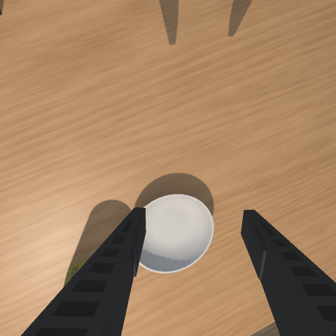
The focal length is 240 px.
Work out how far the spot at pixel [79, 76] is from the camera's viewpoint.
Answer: 28.1 cm
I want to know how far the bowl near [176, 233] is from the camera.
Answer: 35.9 cm
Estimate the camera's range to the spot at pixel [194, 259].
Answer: 34.9 cm
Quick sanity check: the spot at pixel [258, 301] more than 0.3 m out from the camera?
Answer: yes
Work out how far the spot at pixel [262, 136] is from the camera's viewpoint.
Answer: 35.5 cm
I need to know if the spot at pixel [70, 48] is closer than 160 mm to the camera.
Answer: no
